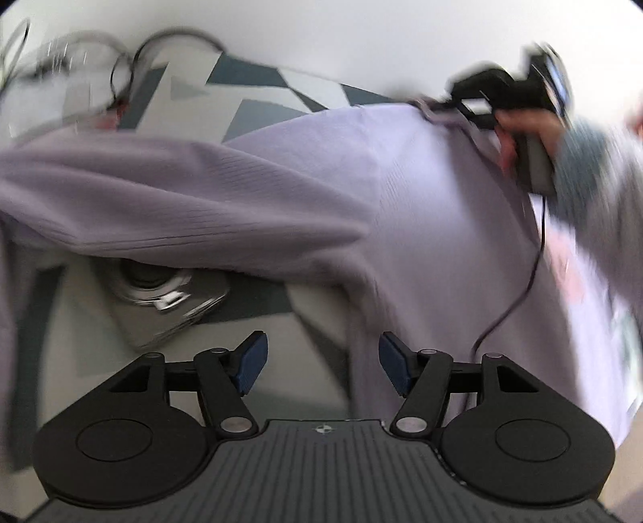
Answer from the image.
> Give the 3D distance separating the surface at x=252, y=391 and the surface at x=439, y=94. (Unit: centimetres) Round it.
49 cm
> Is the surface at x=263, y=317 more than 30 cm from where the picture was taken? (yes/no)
no
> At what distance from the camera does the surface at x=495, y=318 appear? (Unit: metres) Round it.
0.23 m
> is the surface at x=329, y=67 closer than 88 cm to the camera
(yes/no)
yes
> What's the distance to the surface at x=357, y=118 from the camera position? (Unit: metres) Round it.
0.29 m
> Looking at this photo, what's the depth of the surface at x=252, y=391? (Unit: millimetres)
155 mm
